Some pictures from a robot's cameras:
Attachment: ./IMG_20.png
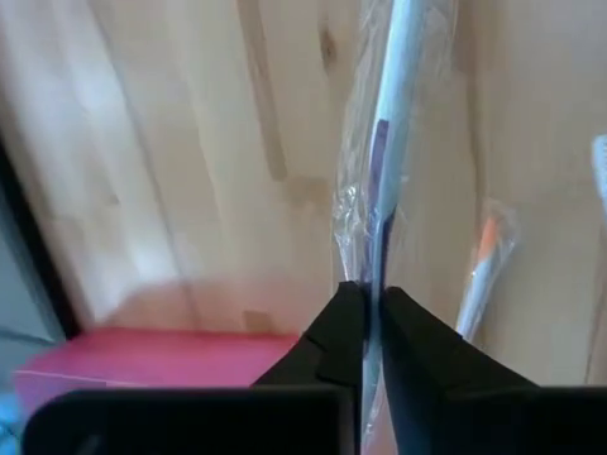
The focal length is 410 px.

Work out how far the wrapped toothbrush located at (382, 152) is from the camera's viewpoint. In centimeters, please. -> Somewhere near 9.9 cm.
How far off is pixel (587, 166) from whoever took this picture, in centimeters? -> Roughly 18.2 cm from the viewpoint.
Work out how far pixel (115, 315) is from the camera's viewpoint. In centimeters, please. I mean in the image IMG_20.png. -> Pixel (115, 315) sits about 36.4 cm away.
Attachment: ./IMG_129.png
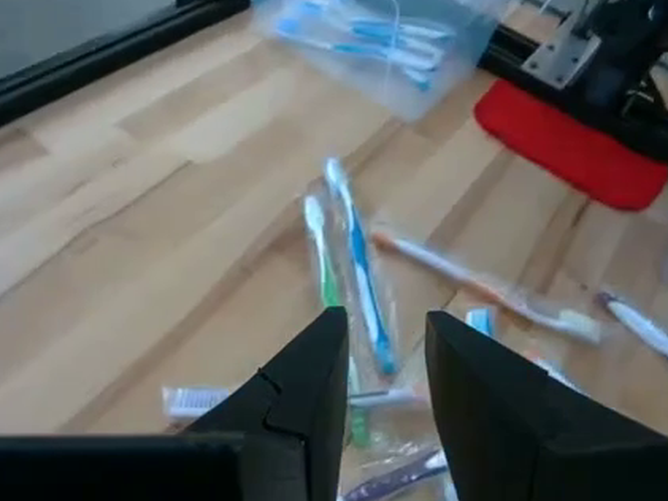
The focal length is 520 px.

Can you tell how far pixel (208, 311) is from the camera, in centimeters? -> It's roughly 34.1 cm from the lens.
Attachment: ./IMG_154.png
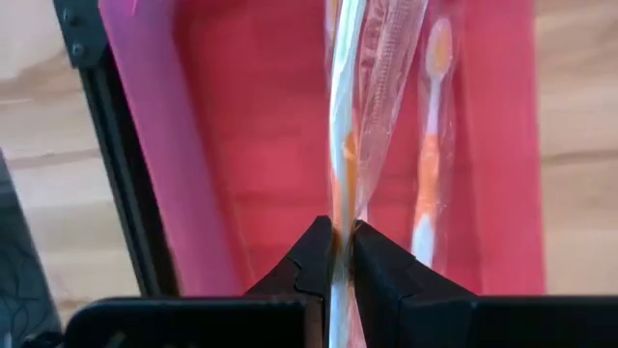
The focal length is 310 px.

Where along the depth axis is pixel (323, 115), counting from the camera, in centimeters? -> The depth is 20.7 cm.
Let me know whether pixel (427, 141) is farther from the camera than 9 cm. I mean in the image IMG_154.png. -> Yes.
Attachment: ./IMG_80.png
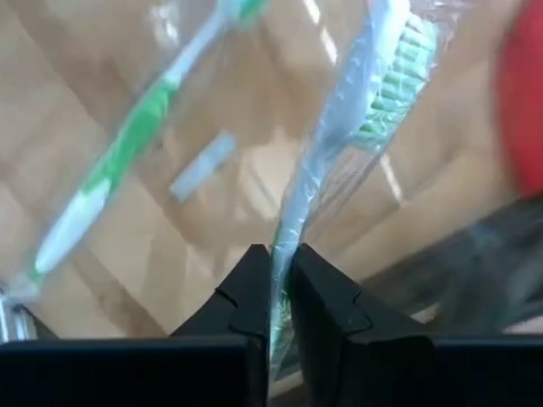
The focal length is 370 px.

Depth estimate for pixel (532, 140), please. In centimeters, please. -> It's roughly 18.5 cm from the lens.
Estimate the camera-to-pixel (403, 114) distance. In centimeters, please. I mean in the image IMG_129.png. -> Around 48.8 cm.
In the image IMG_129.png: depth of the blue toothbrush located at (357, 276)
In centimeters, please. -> It's about 36.7 cm away.
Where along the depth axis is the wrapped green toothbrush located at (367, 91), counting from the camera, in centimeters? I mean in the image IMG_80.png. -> It's about 9.9 cm away.
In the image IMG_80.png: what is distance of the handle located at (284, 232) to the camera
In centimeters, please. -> About 10.0 cm.
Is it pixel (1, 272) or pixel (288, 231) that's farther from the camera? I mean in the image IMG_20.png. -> Pixel (1, 272), it's more distant.
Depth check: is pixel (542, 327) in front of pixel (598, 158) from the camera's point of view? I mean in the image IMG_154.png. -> Yes.
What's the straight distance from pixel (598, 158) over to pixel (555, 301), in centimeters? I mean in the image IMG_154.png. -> Close to 21.2 cm.
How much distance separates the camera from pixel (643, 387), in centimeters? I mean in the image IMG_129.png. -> That's 35.9 cm.
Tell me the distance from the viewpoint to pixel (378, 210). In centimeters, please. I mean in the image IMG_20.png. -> Its depth is about 10.0 cm.
